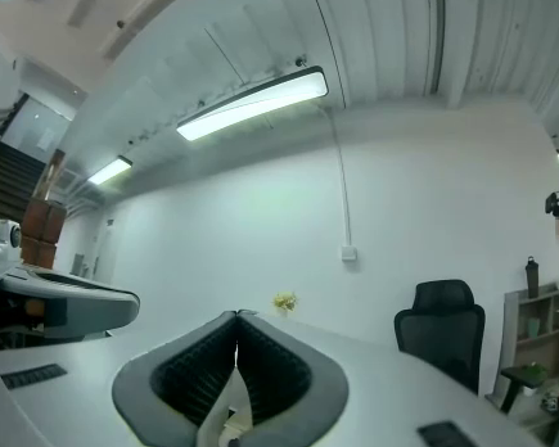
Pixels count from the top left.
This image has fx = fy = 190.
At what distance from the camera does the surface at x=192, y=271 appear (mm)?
around 1605 millimetres
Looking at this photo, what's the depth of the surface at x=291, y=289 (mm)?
around 1293 millimetres
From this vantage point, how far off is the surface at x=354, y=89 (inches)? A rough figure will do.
around 57 inches
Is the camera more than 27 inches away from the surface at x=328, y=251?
yes
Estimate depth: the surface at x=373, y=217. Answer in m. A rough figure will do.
around 1.26 metres
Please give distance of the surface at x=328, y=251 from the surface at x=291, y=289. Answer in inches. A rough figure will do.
around 14 inches
